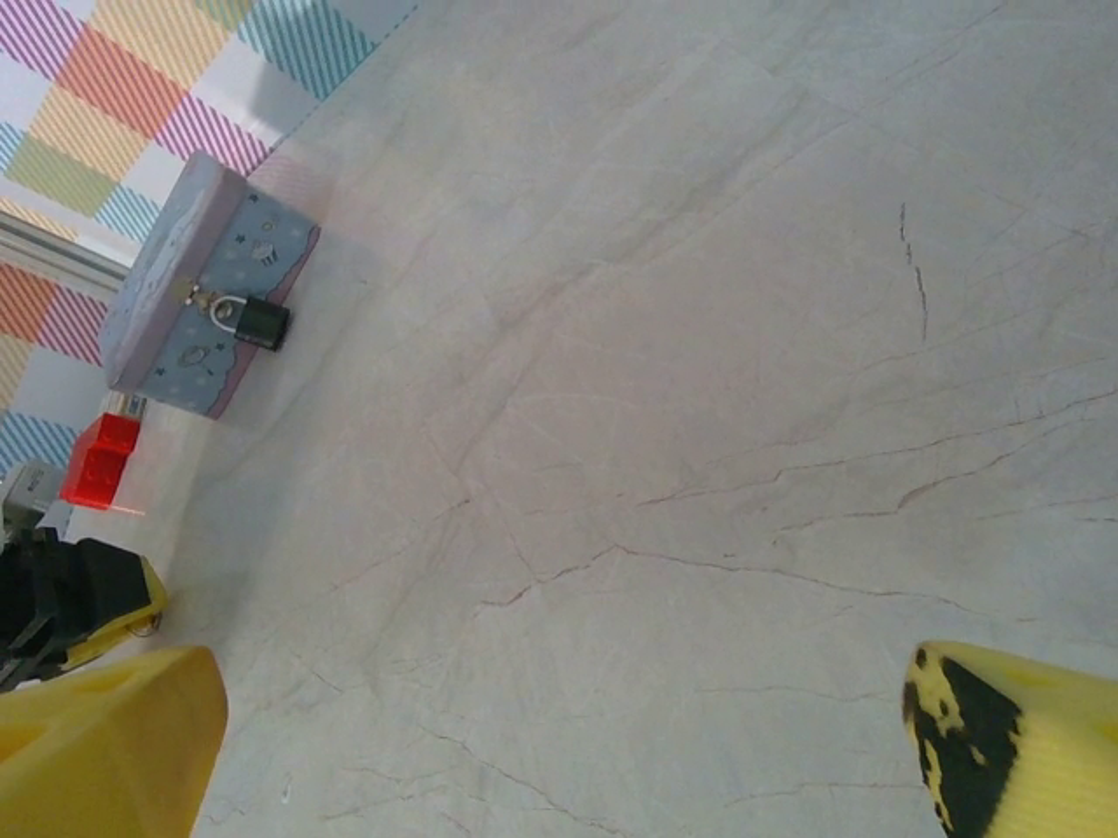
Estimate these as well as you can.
Q: how wide the padlock at x=262, y=323 is? [mm] Return JSON.
A: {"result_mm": 29}
Q: Length of the padlock at x=262, y=323? [mm] Return JSON.
A: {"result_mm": 57}
